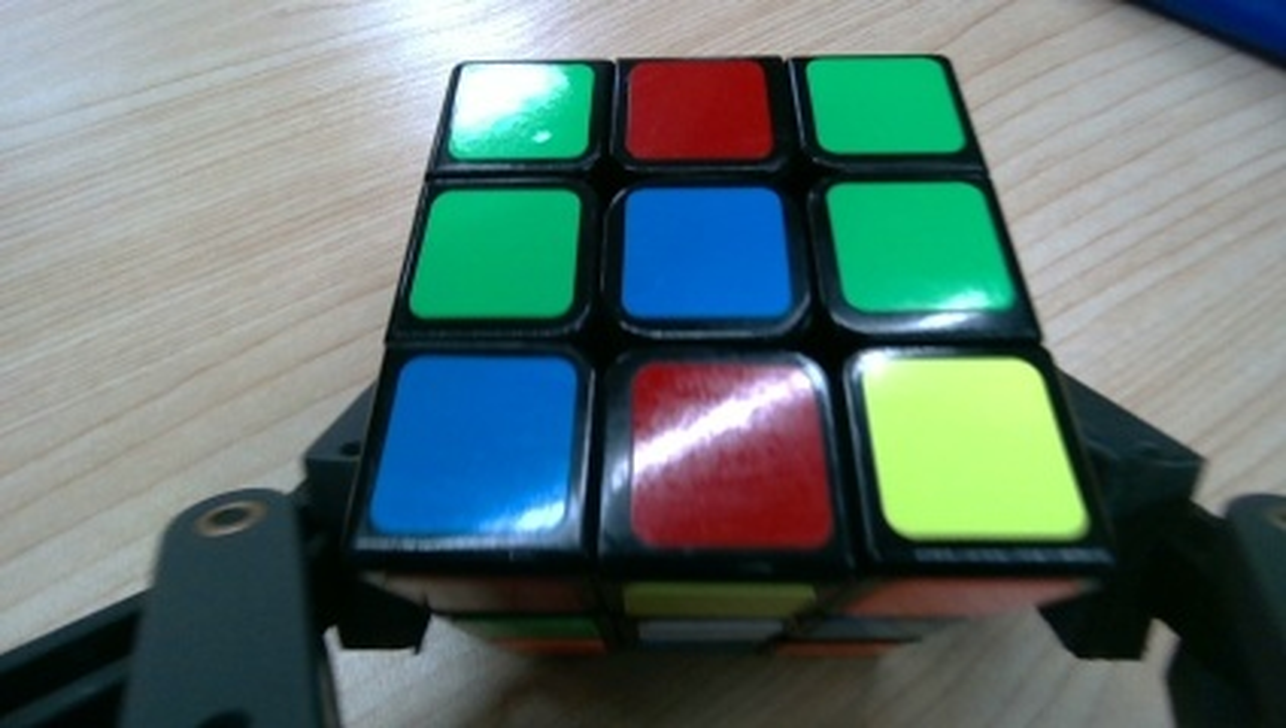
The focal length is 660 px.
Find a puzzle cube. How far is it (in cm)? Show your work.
Position in the image: (729, 310)
Edges: (386, 354), (1044, 354)
Apparent size = 1044 − 386 = 658 px
Real size ≈ 6.4 cm
Distance from the camera = focal length × real size / apparent size = 660 × 6.4 / 658 = 6.4 cm
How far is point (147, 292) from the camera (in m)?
0.130
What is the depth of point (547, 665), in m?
0.095
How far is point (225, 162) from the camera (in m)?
0.146
